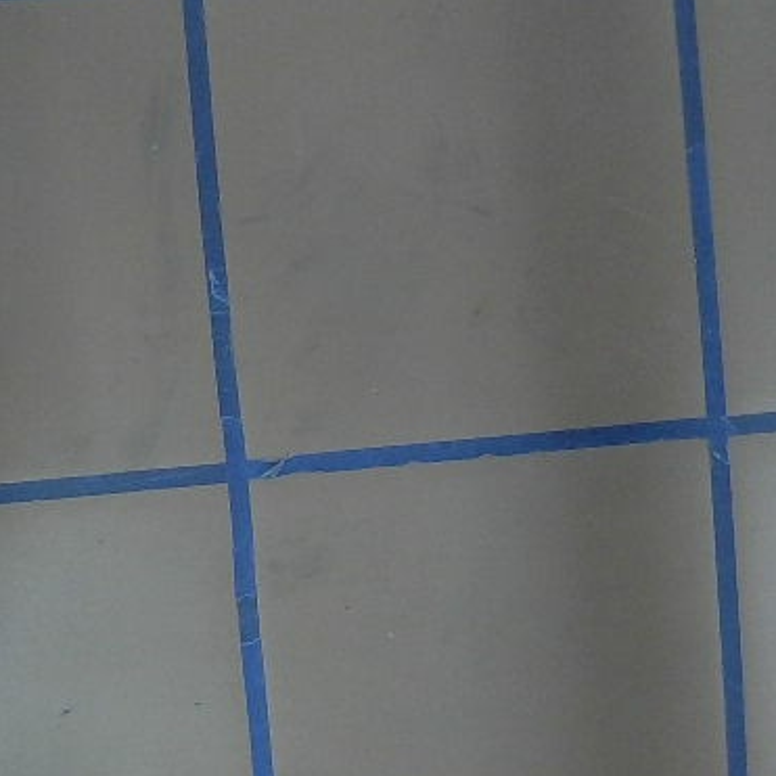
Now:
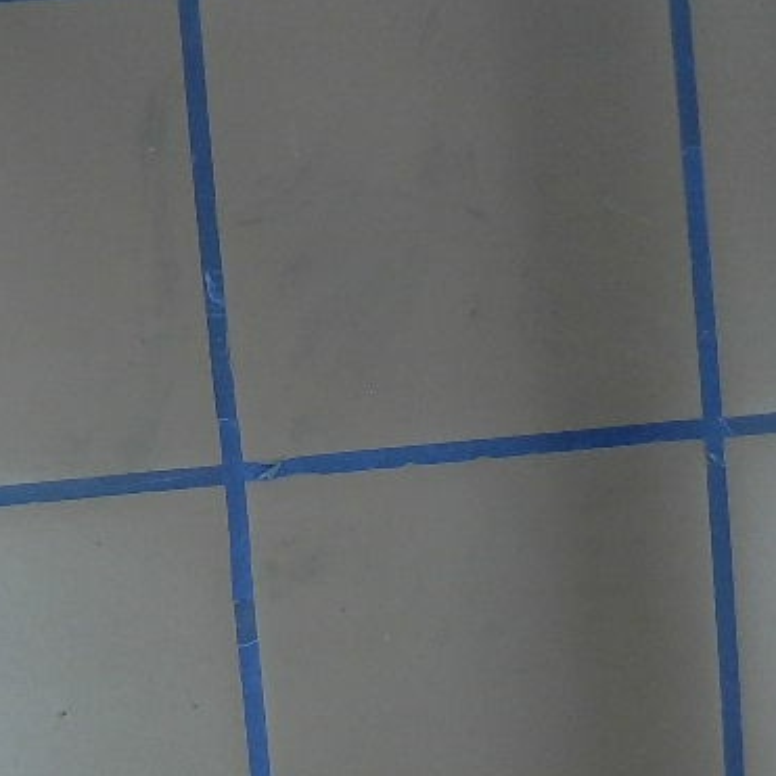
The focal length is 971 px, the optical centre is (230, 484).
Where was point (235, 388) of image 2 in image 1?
[238, 386]
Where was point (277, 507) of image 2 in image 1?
[280, 505]
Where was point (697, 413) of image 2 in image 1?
[701, 411]
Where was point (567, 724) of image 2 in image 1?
[570, 723]
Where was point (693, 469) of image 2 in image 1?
[697, 468]
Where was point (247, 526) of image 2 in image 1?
[250, 524]
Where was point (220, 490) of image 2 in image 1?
[223, 488]
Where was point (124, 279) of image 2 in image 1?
[127, 277]
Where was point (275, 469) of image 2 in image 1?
[278, 467]
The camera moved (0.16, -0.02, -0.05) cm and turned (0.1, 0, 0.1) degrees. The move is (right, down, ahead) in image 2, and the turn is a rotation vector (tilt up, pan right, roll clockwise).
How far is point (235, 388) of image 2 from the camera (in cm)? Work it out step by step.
Match in image 1: (238, 386)
Lens distortion: small
With the camera's turn undone = (238, 386) rotated by (-0.1, 0, -0.1) degrees = (238, 388)
Parallax in x = 238 - 235 = 3 px, too small to triangulate
Depth by eye: about 47.5 cm
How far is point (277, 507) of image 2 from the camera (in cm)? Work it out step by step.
Match in image 1: (280, 505)
Lens distortion: small
With the camera's turn undone = (280, 505) rotated by (-0.1, 0, -0.1) degrees = (280, 507)
Parallax in x = 280 - 277 = 3 px, too small to triangulate
Depth by eye: about 47.8 cm
